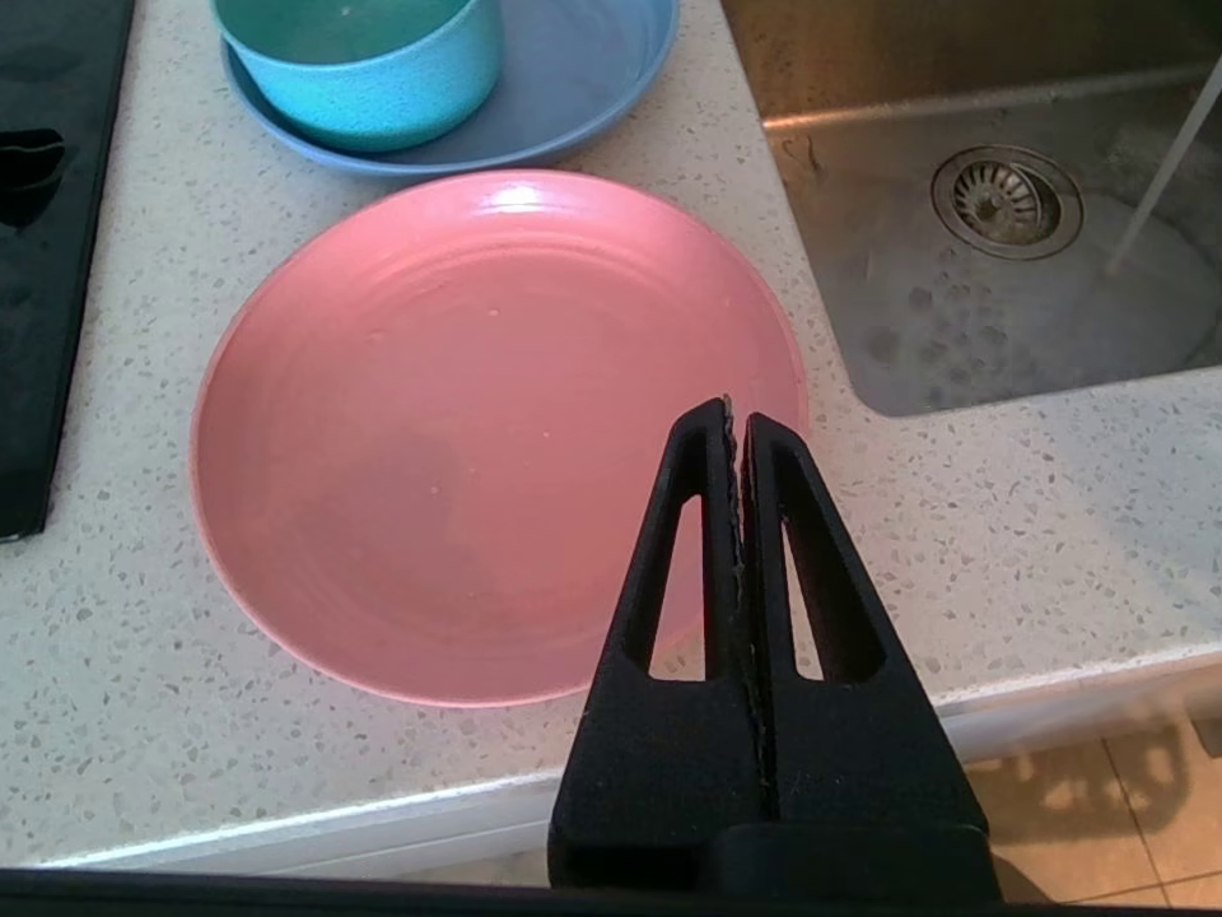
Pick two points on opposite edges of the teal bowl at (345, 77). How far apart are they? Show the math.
True span ≈ 10.0 cm
Endpoints: (250, 77), (499, 77)
Span in pixels = 499 - 250 = 249 px
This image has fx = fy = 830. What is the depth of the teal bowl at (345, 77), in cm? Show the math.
Depth = focal length × true span / span in pixels = 830 × 10.0 / 249 = 33.3 cm
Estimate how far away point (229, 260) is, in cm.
33.8
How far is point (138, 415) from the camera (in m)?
0.307
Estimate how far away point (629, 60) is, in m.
0.381
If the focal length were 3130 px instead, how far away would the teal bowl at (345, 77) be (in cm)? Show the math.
Depth = focal length × true span / span in pixels = 3130 × 10.0 / 249 = 125.7 cm
